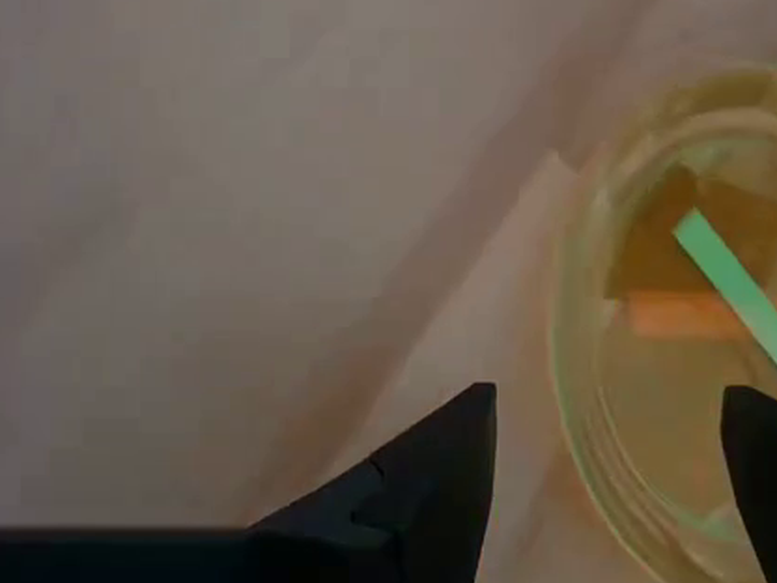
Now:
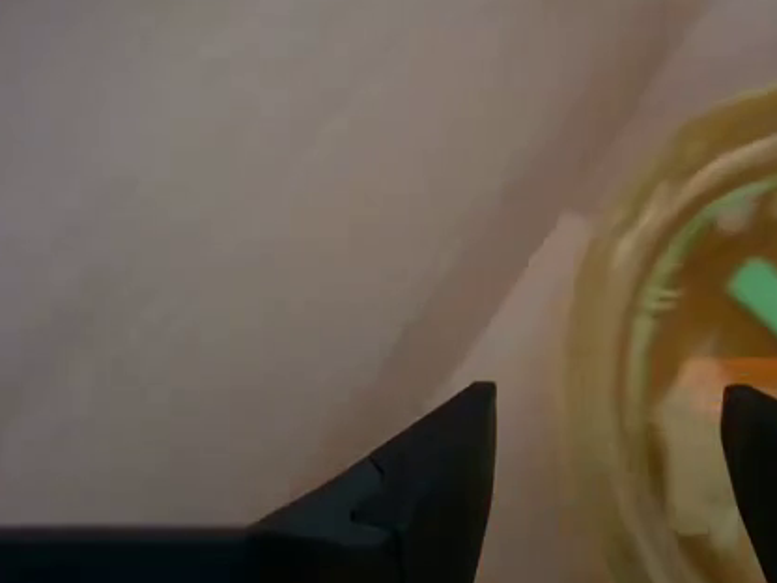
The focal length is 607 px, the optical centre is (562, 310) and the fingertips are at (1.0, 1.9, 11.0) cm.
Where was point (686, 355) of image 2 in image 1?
[633, 282]
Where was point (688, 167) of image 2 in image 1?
[666, 125]
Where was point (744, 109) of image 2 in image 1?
[707, 85]
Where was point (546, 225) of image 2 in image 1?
[534, 160]
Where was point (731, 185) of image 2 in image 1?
[685, 145]
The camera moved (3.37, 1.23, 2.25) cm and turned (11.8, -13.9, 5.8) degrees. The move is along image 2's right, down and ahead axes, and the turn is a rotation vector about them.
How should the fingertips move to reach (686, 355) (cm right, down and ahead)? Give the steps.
In image 1: (633, 282)
Lens distortion: small
Corrected for the turn = (633, 282) rotated by (-11.8, 13.9, -5.8) degrees = (795, 395)
Shift in x = 795 − 686 = 109 px
Pixels from centre = 795 − 562 = 233 px
Depth = (focal length × move right − pixels from centre × move ahead) / shift = (607 × 3.37 − 233 × 2.25) / 109 = (2045.59 − 524.25) / 109 = 1521.34 / 109 = 14.0 cm
Right of the camera = (x − centre x) × depth / focal length = (686 − 562) × 14.0 / 607 = 2.9 cm
Down from the camera = (y − centre y) × depth / focal length = (355 − 310) × 14.0 / 607 = 1.0 cm
Offset = (right, down, depth) − fingertips = (2.9, 1.0, 14.0) − (1.0, 1.9, 11.0) = (1.9, -0.9, 3.0) cm
Would the fingertips close on that exact spot? no
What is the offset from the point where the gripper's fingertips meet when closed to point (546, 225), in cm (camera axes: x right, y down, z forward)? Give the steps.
In image 1: (534, 160)
Lens distortion: small
Corrected for the turn = (534, 160) rotated by (-11.8, 13.9, -5.8) degrees = (673, 283)
Shift in x = 673 − 546 = 127 px
Pixels from centre = 673 − 562 = 111 px
Depth = (focal length × move right − pixels from centre × move ahead) / shift = (607 × 3.37 − 111 × 2.25) / 127 = (2045.59 − 249.75) / 127 = 1795.84 / 127 = 14.1 cm
Right of the camera = (x − centre x) × depth / focal length = (546 − 562) × 14.1 / 607 = -0.4 cm
Down from the camera = (y − centre y) × depth / focal length = (225 − 310) × 14.1 / 607 = -2.0 cm
Offset = (right, down, depth) − fingertips = (-0.4, -2.0, 14.1) − (1.0, 1.9, 11.0) = (-1.4, -3.9, 3.1) cm
Would the fingertips close on that exact spot? no
